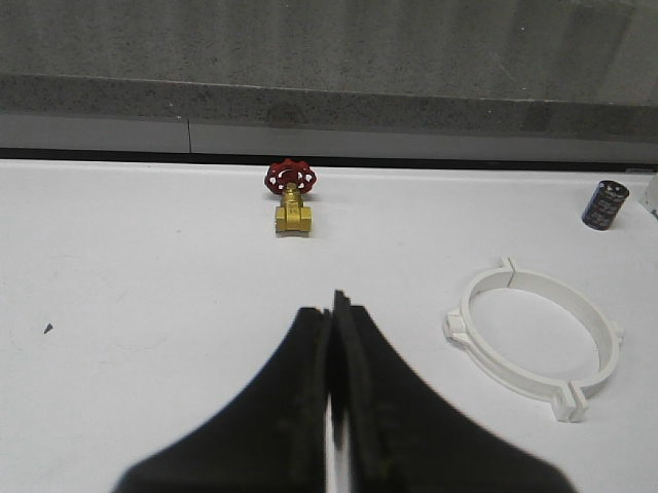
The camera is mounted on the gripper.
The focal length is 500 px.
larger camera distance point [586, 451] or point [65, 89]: point [65, 89]
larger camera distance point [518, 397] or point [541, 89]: point [541, 89]
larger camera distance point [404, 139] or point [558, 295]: point [404, 139]
